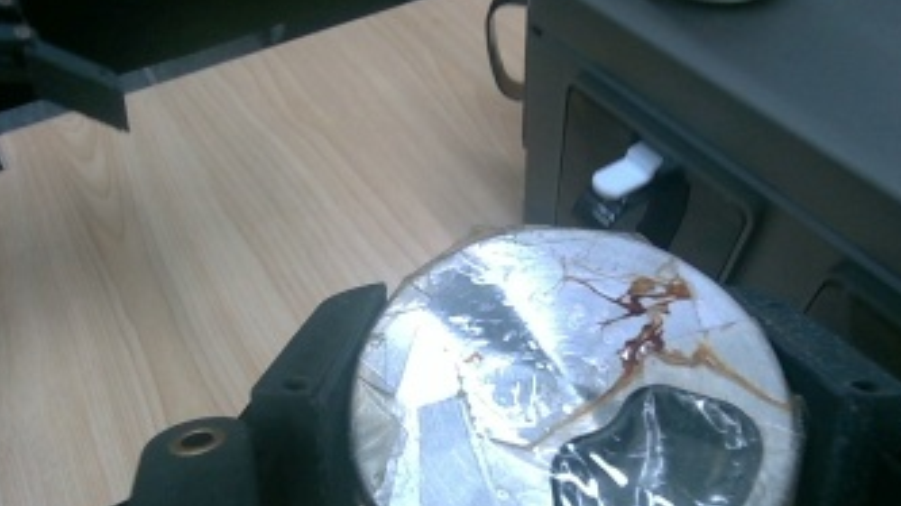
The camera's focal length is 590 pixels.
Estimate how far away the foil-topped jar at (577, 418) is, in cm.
6.4
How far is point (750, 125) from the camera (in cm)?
16.0
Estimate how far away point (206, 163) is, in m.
0.362
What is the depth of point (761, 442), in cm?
6.0
